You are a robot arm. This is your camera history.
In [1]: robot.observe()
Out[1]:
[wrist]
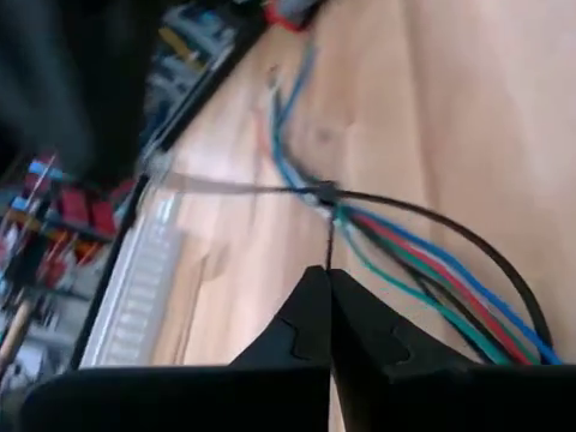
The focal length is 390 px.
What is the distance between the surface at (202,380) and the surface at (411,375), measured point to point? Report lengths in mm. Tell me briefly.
Somewhere around 32 mm.
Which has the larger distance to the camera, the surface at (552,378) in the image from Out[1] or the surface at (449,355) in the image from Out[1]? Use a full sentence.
The surface at (449,355) in the image from Out[1] sits farther back.
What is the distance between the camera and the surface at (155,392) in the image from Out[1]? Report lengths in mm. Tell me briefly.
Looks like 34 mm.
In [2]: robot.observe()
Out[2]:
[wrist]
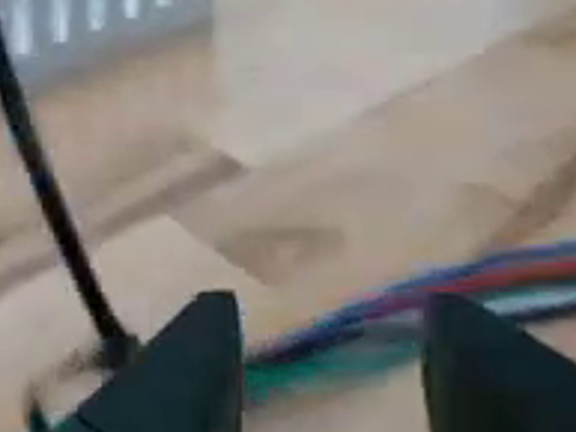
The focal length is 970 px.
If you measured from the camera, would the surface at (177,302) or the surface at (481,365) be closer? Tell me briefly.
The surface at (481,365) sits closer.
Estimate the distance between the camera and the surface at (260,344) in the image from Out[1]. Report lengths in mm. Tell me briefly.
It's 64 mm away.
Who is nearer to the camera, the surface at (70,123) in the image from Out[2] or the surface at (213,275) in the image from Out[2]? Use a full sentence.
The surface at (213,275) in the image from Out[2] is nearer.
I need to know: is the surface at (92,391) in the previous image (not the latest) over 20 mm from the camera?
Yes.
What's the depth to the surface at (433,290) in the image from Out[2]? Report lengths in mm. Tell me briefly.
It's about 248 mm away.
